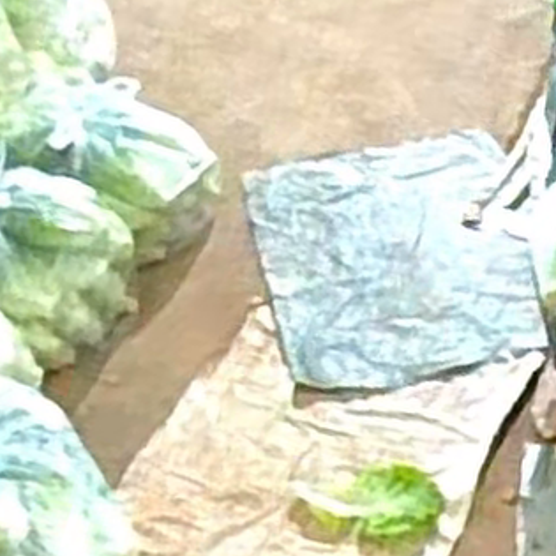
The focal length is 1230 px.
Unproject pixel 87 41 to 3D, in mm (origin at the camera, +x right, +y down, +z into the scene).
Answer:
(-427, -530, 2759)

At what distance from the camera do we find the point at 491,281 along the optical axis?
6.992ft

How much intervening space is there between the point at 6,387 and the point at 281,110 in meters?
1.298

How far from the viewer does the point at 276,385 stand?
6.492ft

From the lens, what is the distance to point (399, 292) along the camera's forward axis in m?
2.140

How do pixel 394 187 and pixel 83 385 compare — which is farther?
pixel 394 187

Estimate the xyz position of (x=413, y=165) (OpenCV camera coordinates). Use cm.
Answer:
(27.5, -22.8, 247.1)

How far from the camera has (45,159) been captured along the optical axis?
2192mm

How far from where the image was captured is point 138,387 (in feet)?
6.610

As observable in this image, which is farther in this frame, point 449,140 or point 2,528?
point 449,140

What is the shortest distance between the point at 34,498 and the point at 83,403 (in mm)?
523

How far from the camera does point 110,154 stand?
222.9cm

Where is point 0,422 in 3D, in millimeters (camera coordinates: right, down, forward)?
(-334, 173, 1545)

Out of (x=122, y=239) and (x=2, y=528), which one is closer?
(x=2, y=528)

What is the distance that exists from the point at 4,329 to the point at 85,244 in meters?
0.218

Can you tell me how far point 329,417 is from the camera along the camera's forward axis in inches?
75.72

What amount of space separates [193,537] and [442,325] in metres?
0.564

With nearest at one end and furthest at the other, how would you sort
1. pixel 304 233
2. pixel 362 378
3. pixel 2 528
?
pixel 2 528 → pixel 362 378 → pixel 304 233

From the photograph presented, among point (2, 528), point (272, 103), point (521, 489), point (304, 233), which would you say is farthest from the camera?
point (272, 103)

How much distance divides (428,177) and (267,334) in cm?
55.5

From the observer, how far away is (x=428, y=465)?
1.820 metres

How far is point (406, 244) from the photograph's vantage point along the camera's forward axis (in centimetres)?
224.9

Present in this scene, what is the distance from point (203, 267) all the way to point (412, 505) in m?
0.672
